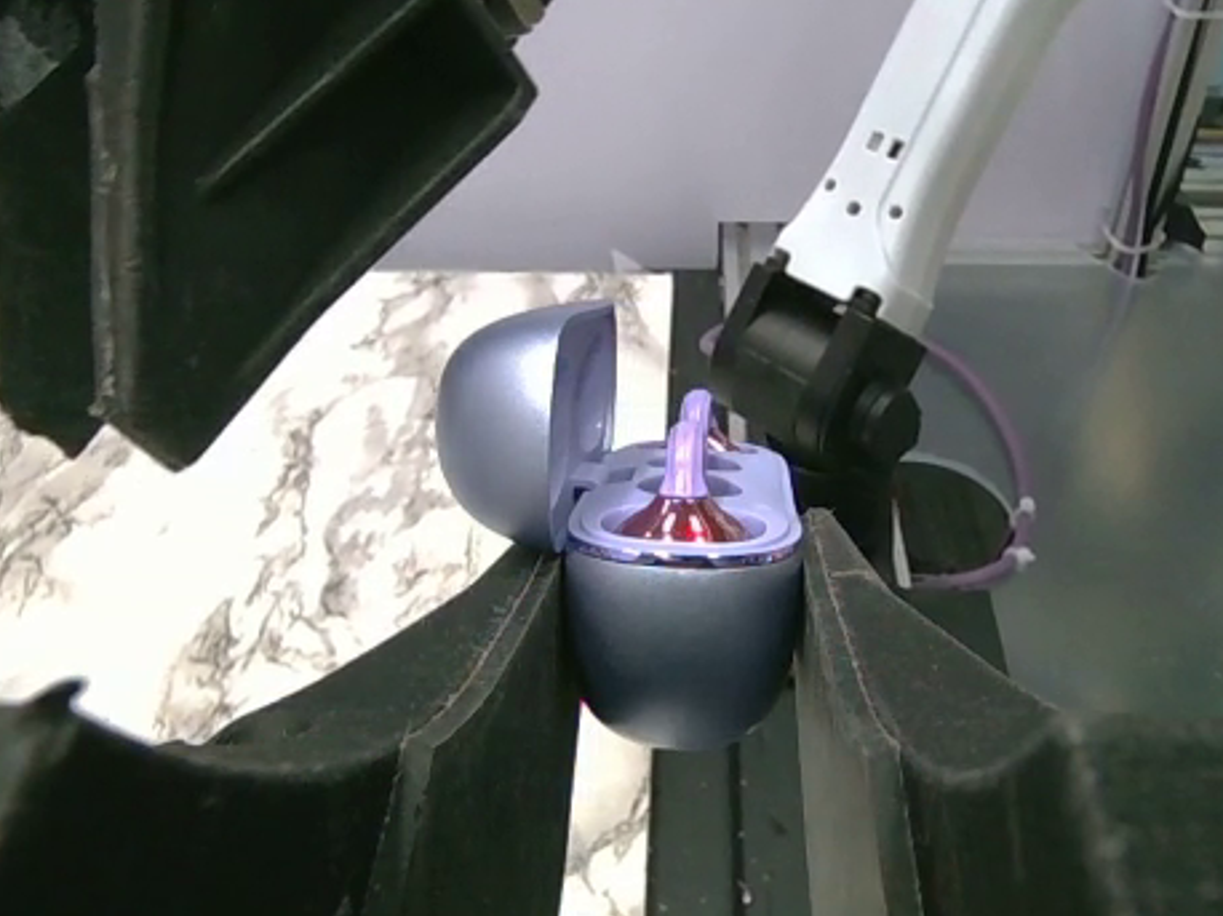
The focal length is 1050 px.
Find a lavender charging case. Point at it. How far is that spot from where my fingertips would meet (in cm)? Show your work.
Where the fingertips would meet: pixel (691, 537), depth ≈ 14.9 cm
Lavender charging case: pixel (684, 631), depth ≈ 11.0 cm
Ahead = object depth - fingertip depth = 11.0 - 14.9 = -3.9 cm
Right of the fingertips ≈ 0.1 cm
Down from the fingertips ≈ 0.5 cm
Total distance = sqrt(ahead^2 + right^2 + down^2) = sqrt((-3.9)^2 + 0.1^2 + 0.5^2) = 3.9 cm
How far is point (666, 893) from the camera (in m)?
0.398
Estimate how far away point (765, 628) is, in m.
0.114
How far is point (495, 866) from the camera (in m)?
0.092
